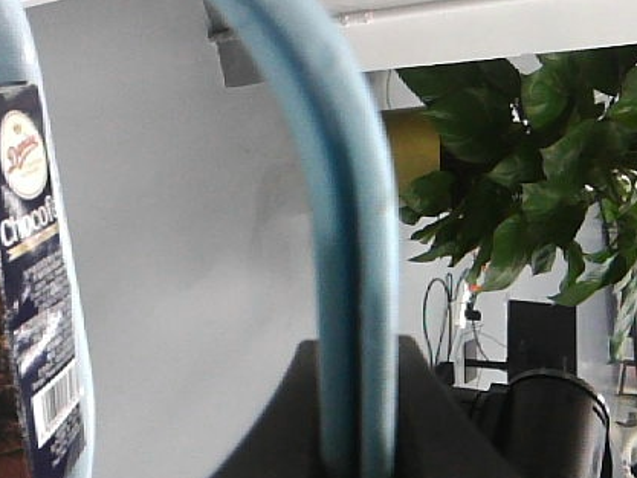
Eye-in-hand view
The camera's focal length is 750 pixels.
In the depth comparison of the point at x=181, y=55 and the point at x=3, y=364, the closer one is the point at x=3, y=364.
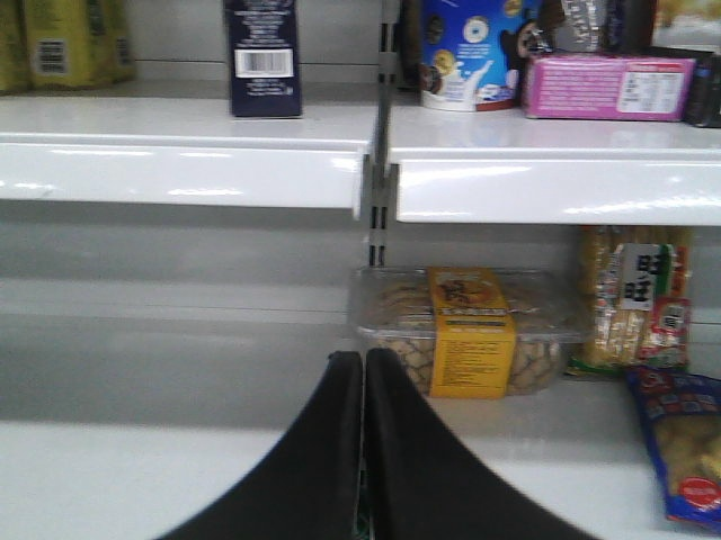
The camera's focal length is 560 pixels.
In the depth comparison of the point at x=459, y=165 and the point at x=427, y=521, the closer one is the point at x=427, y=521.
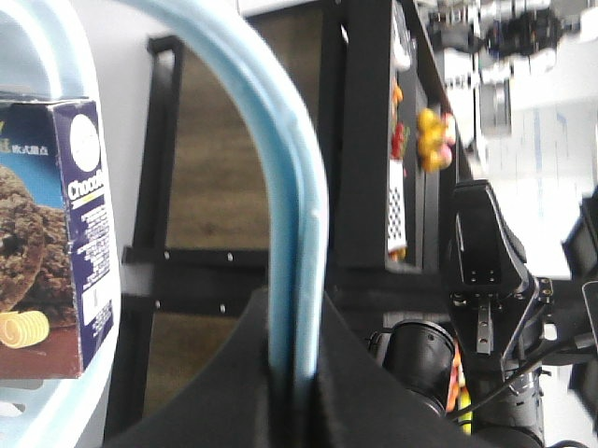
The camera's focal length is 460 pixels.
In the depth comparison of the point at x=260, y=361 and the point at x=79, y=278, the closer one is the point at x=260, y=361.
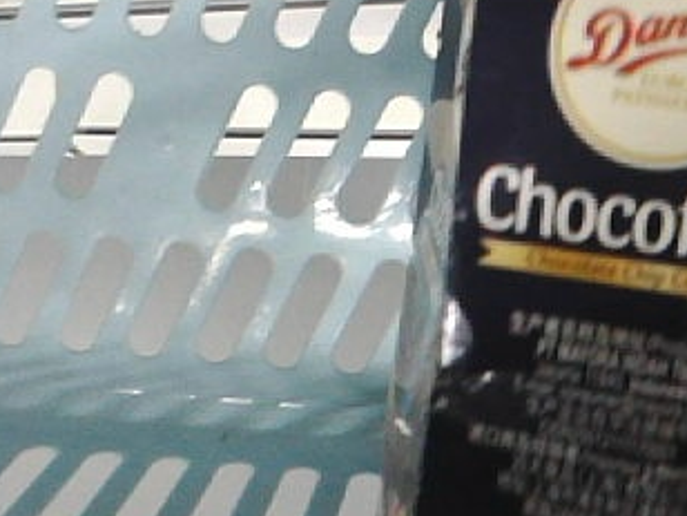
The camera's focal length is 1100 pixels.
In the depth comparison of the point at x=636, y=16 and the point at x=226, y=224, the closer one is the point at x=636, y=16.
